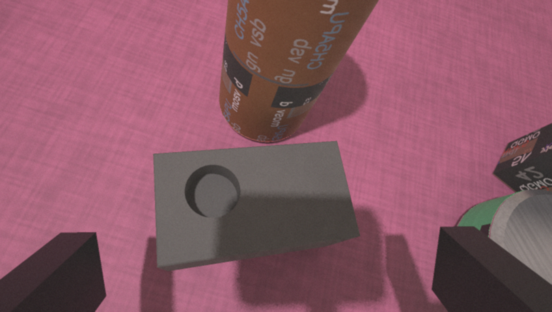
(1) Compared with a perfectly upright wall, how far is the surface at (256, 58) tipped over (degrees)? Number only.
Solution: 0
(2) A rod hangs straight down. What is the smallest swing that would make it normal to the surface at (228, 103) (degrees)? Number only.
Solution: 90
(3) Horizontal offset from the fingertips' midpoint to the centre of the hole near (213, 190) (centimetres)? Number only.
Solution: 3.4
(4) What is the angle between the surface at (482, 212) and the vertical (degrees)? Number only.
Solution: 1
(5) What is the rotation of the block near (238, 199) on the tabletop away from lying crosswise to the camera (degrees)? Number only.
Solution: 9
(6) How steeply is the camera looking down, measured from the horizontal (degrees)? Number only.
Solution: 65
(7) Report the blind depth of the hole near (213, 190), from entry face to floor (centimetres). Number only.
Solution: 1.2
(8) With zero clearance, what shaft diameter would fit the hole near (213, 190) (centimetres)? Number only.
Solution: 2.2
